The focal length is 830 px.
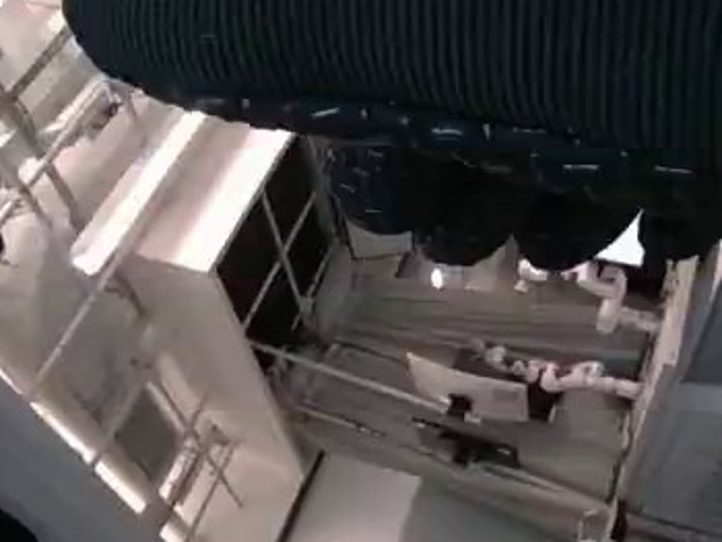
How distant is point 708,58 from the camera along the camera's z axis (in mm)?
60

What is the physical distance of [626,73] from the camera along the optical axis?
63 millimetres

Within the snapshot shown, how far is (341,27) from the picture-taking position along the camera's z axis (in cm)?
7.4

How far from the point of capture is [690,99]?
62mm

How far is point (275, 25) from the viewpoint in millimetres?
77

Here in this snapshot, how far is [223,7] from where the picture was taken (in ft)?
0.26
